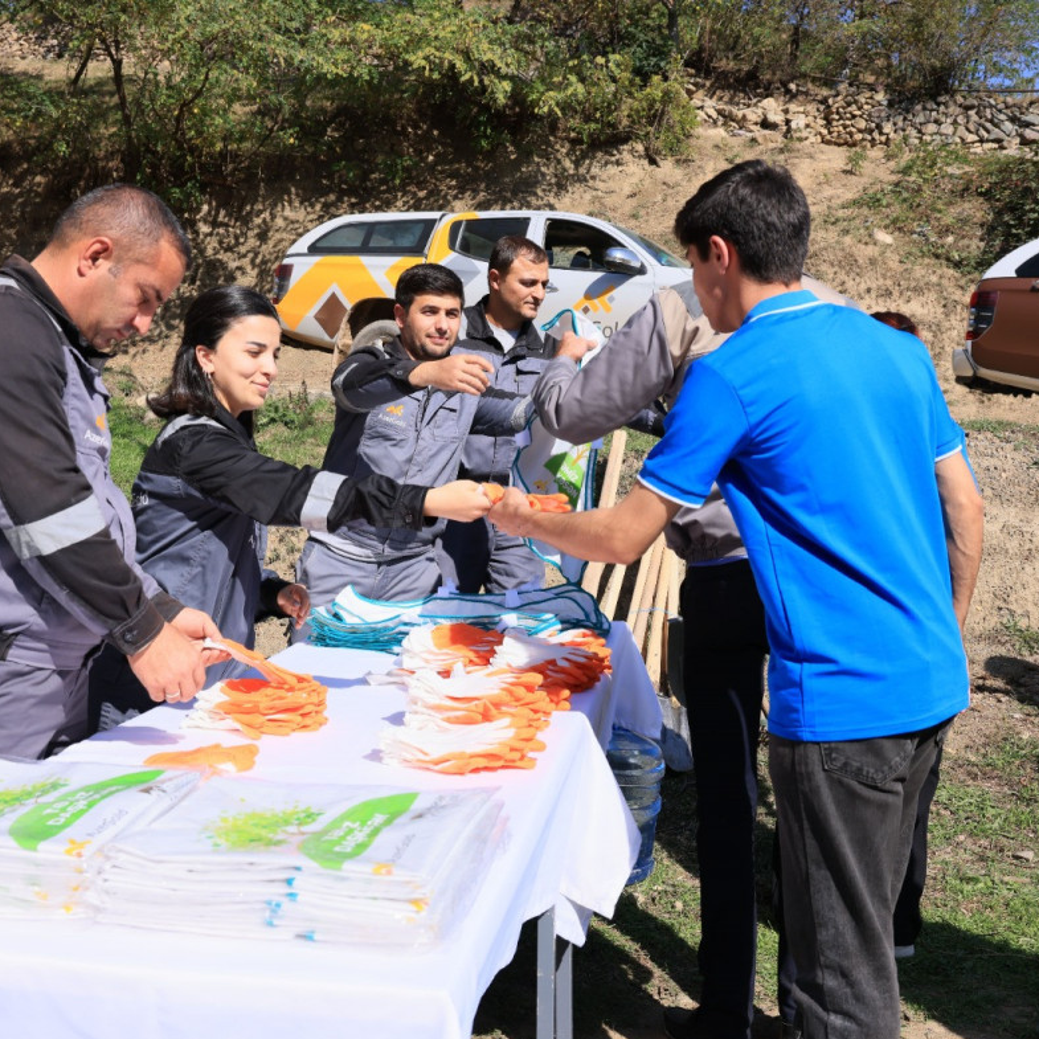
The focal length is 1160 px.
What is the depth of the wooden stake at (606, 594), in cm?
683.2
